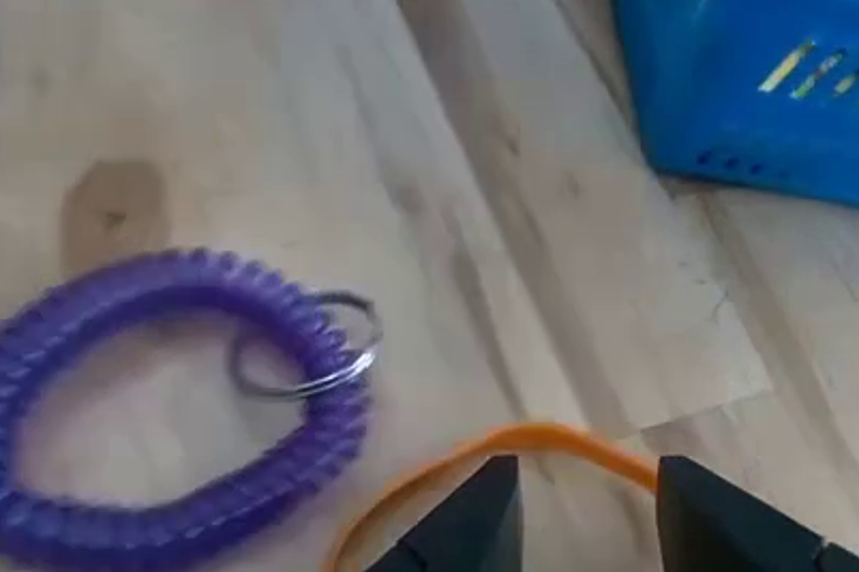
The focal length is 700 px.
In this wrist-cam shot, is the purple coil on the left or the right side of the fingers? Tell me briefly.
Looks like left.
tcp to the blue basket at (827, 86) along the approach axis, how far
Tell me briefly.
4.4 cm in the pointing direction.
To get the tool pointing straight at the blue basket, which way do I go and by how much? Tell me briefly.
4.4 cm right and 5.8 cm up, roughly.
